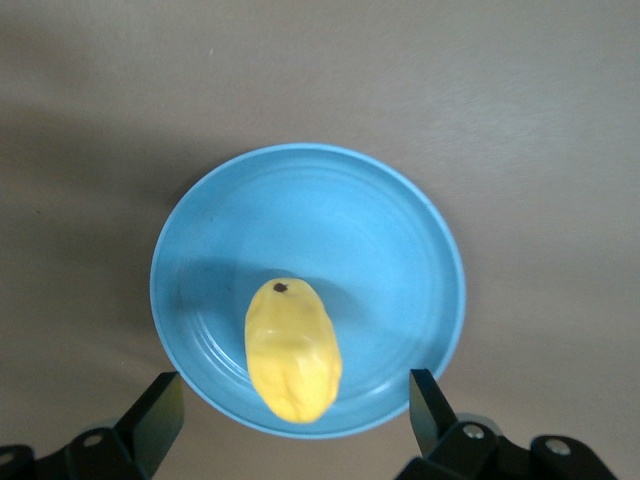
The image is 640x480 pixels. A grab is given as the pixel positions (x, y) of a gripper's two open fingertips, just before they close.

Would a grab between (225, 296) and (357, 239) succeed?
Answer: No

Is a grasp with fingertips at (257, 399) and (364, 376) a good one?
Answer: Yes

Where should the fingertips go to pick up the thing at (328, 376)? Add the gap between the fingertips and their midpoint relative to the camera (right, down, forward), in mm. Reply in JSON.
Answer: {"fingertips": [[240, 348], [356, 336]], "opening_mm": 71, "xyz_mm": [-15, 61, 234]}

